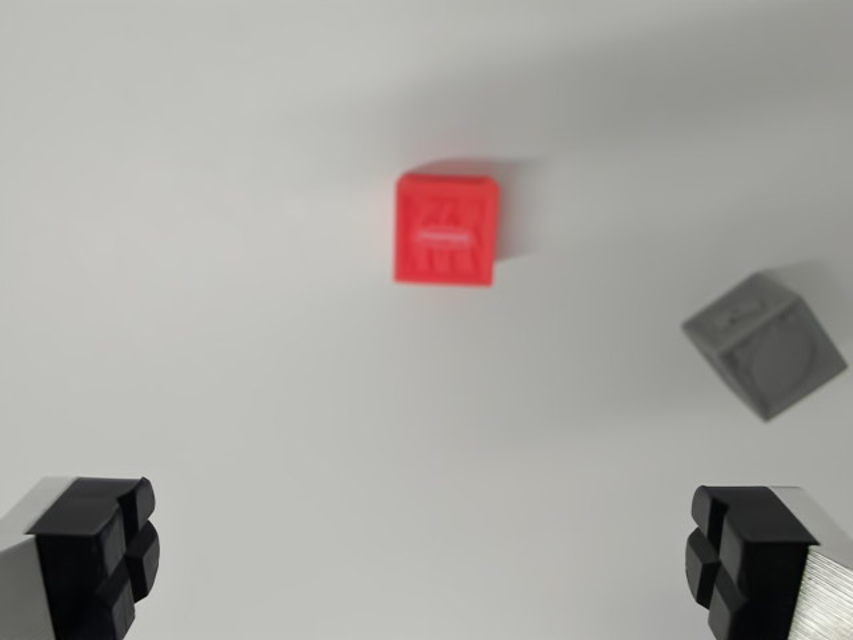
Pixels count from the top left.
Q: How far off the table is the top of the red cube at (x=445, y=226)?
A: Measured up from the table, the highest point of the red cube at (x=445, y=226) is at 5.3 cm.
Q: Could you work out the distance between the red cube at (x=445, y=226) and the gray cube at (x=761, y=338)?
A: The direct distance between the red cube at (x=445, y=226) and the gray cube at (x=761, y=338) works out to 18.4 cm.
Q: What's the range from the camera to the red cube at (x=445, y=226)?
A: Relative to the camera, the red cube at (x=445, y=226) sits at a depth of 35.5 cm.
